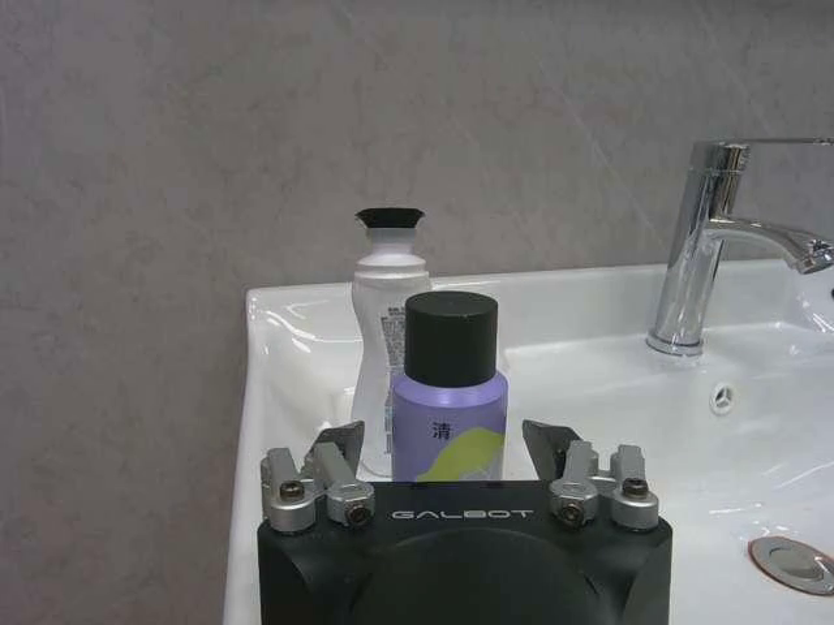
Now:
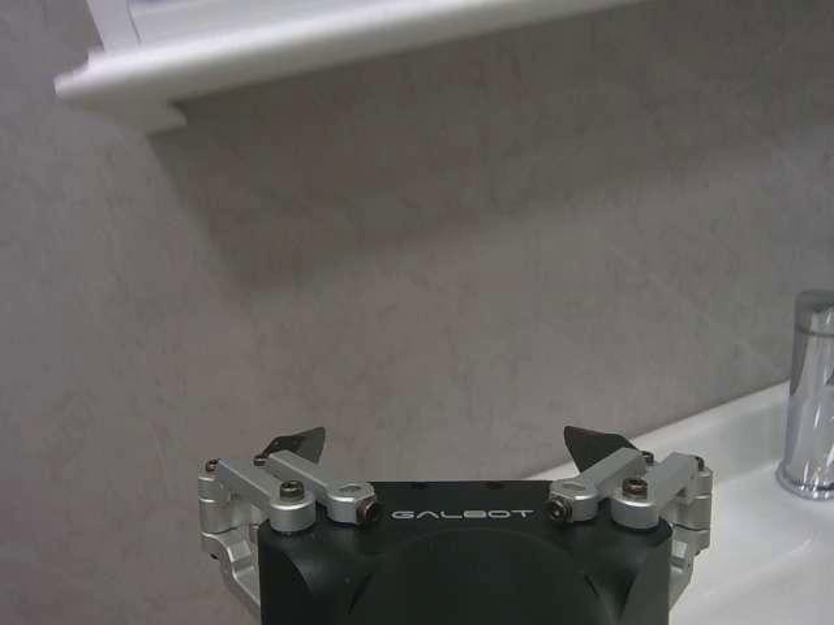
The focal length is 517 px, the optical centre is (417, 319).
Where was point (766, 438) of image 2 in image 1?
[644, 302]
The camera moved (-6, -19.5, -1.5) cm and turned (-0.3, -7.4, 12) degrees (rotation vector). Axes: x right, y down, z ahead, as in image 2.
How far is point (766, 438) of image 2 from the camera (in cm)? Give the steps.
Same point in image 1: (644, 302)
Lens distortion: small
With the camera's turn undone = (644, 302) rotated by (0.3, 7.4, -12) degrees = (719, 241)
Shift in y = 241 - 438 = -197 px
Pixels from centre = 241 - 319 = -78 px
Depth = (focal length × move down - pixels from centre × move ahead) / shift = (517 × (-19.5) - (-78) × (-1.5)) / (-197) = (-10081.5 - 117) / (-197) = -10198.5 / (-197) = 51.8 cm
